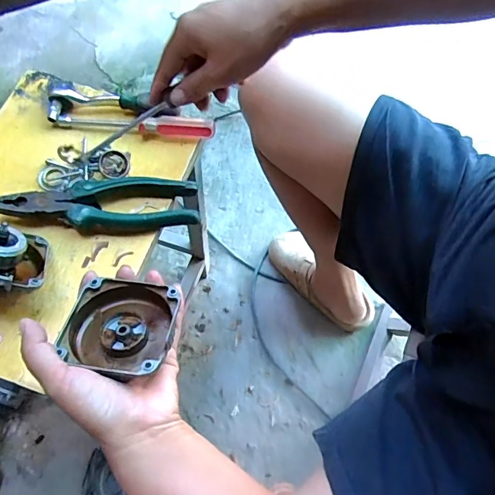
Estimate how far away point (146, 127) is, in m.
0.488
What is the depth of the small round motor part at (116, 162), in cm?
48.7
